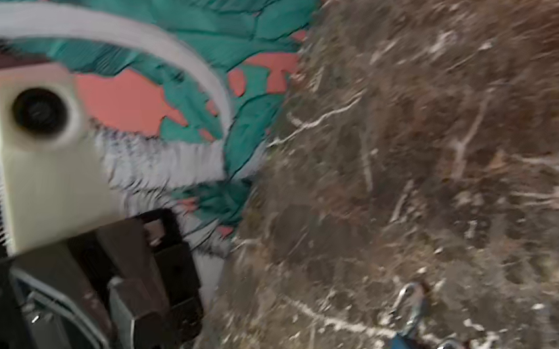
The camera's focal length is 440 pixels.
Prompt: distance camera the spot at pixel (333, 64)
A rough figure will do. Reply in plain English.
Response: That's 62 cm.

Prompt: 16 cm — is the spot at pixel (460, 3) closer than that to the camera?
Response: Nope

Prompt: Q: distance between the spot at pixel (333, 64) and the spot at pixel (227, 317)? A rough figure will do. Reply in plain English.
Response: ~38 cm

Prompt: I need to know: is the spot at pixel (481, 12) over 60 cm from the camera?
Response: Nope

